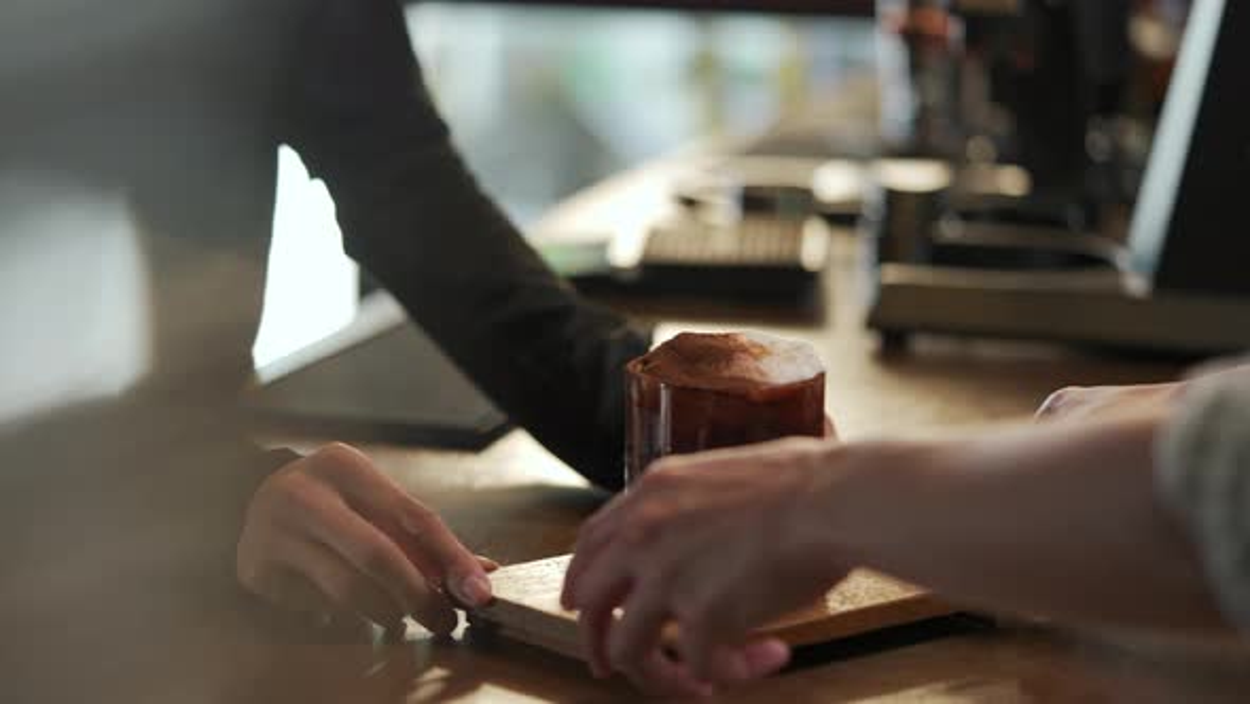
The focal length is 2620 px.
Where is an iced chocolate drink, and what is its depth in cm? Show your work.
Pixel: (719, 395)
Endpoints: (628, 414), (823, 374)
Span in the image = sqrt((823 - 628)^2 + (414 - 374)^2) = 199 px
True span ≈ 8.0 cm
Distance = focal length * true span / span in the image = 2620 * 8.0 / 199 = 105.3 cm
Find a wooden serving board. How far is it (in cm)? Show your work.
Pixel: (801, 628)
Endpoints: (479, 611), (950, 611)
Span in the image = 950 - 479 = 471 px
True span ≈ 18.6 cm
Distance = focal length * true span / span in the image = 2620 * 18.6 / 471 = 103.5 cm
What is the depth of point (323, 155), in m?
1.328
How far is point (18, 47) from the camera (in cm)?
130.0
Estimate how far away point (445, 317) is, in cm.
130.9
